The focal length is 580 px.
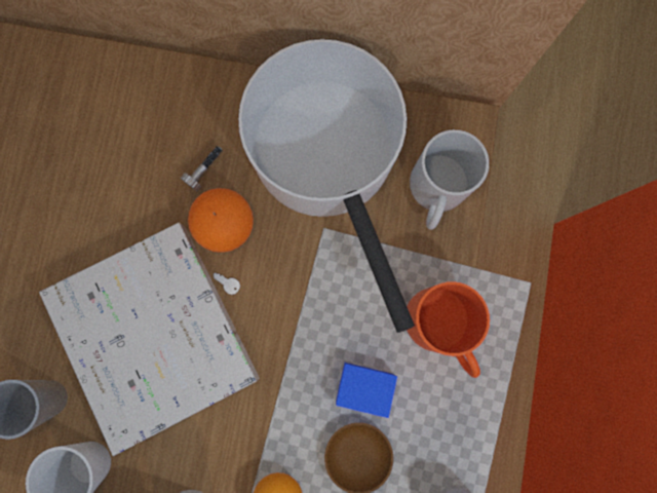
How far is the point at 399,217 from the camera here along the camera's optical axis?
791mm

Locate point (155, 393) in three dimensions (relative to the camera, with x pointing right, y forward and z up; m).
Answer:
(-0.216, 0.722, -0.184)

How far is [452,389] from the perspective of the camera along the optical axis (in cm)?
75.9

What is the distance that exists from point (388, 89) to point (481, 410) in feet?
1.414

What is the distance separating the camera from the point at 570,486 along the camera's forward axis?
1.155m

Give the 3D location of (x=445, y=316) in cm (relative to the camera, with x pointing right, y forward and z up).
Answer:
(15.5, 76.7, -9.3)

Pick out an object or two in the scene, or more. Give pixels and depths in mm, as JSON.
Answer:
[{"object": "mug", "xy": [450, 172], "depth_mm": 795}, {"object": "pot", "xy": [329, 140], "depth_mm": 800}, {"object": "bowl", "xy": [358, 458], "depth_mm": 743}, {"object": "key", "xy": [228, 283], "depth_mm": 774}]

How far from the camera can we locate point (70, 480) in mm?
729

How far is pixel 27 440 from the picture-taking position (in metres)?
0.749

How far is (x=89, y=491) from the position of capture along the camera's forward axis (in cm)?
65.8

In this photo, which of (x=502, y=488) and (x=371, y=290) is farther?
(x=502, y=488)

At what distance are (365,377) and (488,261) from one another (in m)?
0.850

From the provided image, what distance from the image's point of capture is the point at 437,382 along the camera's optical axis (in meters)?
0.760

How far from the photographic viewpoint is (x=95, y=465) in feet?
2.236

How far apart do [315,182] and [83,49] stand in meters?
0.383

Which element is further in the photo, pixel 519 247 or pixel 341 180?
pixel 519 247

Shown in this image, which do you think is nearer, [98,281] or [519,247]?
[98,281]

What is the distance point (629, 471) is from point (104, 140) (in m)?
0.976
